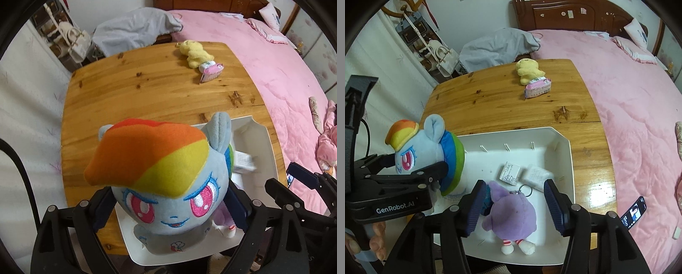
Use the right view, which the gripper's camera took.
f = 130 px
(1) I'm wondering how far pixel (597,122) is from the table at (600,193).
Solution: 18.6 centimeters.
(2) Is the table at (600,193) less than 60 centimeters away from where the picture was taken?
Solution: Yes.
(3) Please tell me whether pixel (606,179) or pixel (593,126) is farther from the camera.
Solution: Pixel (593,126).
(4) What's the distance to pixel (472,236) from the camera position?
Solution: 25.4 centimeters.
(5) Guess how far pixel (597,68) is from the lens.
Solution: 52.3 centimeters.
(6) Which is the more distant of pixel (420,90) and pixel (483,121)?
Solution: Pixel (420,90).
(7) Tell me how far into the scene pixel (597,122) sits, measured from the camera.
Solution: 29.9 centimeters.
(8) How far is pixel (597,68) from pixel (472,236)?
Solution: 92.2 centimeters.
